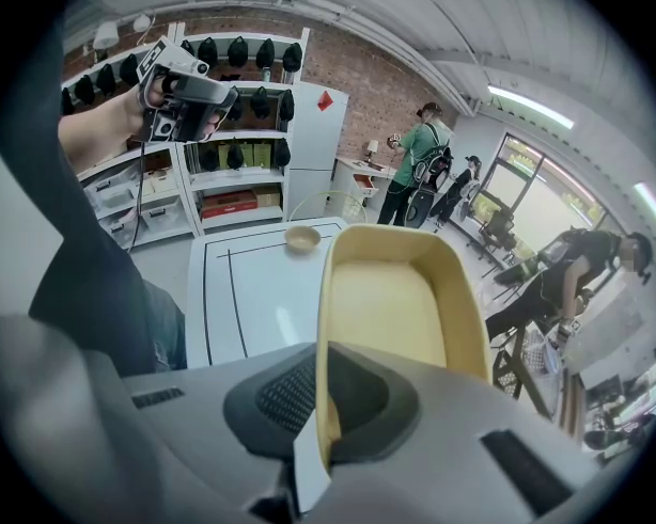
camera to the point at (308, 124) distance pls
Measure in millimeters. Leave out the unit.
1238

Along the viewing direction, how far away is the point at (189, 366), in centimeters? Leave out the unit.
22.5

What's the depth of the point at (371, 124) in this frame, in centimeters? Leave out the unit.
200.0

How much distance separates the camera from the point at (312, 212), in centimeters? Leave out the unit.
202.8

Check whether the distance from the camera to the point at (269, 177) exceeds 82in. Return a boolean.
False

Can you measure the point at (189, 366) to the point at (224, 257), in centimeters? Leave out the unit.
30.9

